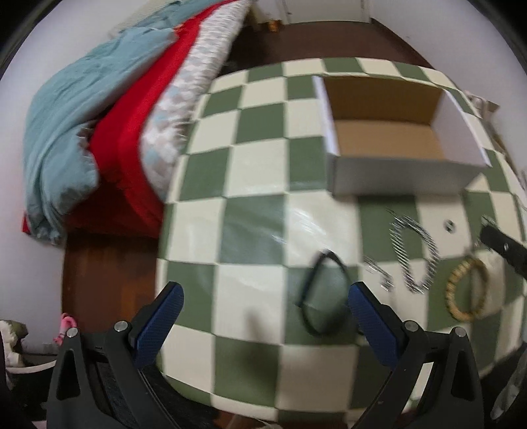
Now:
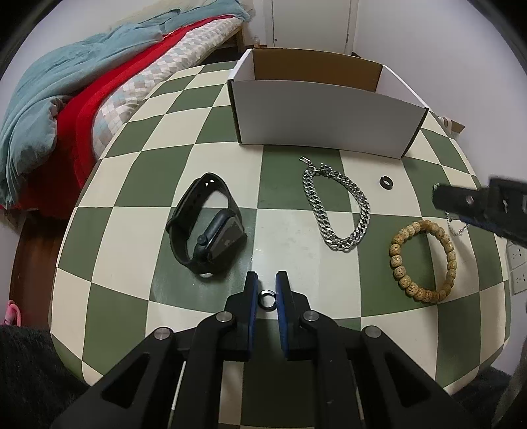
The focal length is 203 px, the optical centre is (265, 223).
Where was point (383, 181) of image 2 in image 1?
[447, 224]
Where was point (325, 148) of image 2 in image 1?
[403, 195]
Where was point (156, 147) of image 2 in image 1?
[242, 194]
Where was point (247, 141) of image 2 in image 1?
[338, 193]
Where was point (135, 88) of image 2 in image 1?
[174, 104]
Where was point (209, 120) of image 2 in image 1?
[288, 159]
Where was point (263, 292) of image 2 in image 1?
hidden
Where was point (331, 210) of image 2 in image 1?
[411, 259]
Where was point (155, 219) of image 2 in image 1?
[271, 278]
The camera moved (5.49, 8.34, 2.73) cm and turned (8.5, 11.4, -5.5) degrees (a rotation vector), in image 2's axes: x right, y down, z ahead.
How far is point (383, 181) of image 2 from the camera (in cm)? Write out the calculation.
Same point in image 1: (447, 224)
Lens distortion: too large to triangulate
Depth by eye: about 15.8 cm
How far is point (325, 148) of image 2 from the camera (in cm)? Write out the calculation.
Same point in image 1: (403, 195)
Lens distortion: too large to triangulate
Depth by eye: about 18.2 cm
